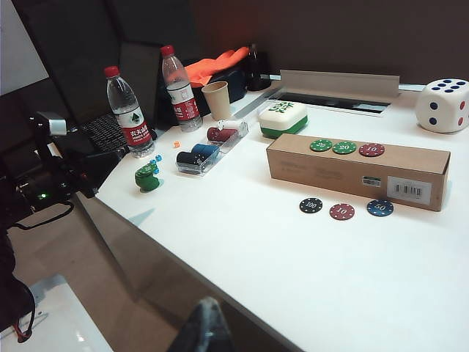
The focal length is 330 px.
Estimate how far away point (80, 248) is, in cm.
184.8
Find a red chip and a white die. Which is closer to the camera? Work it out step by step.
Red chip: at (341, 212), depth ~ 53.8 cm
White die: at (442, 108), depth ~ 63.1 cm
Comparison: 53.8 < 63.1
Closer to the camera: red chip
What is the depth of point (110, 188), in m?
0.776
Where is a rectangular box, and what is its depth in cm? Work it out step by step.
Pixel: (407, 175)
Edge pixels: (267, 154), (445, 181)
Size in the image = sqrt((445 - 267)**2 + (181 - 154)**2) = 180 px
Real size ~ 29.0 cm
Depth = focal length * real size / size in the image = 330 * 29.0 / 180 = 53.2 cm
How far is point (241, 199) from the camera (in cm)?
62.5
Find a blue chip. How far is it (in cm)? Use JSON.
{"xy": [378, 208], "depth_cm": 52.5}
